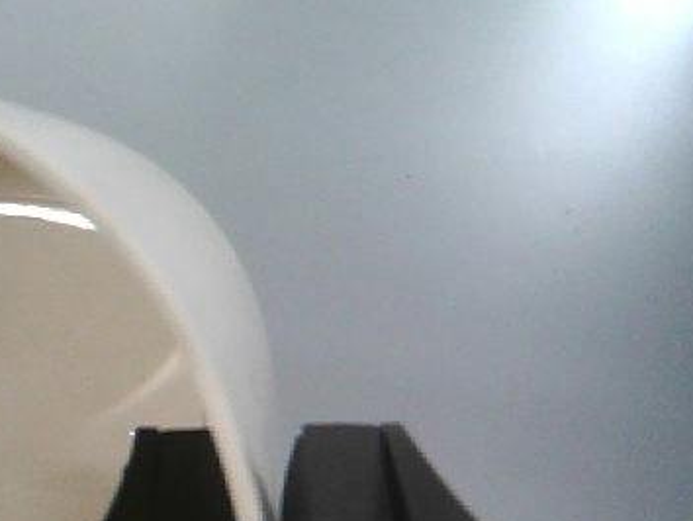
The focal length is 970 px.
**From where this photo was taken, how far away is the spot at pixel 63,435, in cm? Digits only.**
16

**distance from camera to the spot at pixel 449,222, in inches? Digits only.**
53

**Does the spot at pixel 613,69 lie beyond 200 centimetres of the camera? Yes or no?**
No.

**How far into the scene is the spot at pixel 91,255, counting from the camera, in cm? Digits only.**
16

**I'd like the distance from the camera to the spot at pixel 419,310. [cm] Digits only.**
124

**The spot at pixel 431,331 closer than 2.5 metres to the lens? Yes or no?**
Yes.

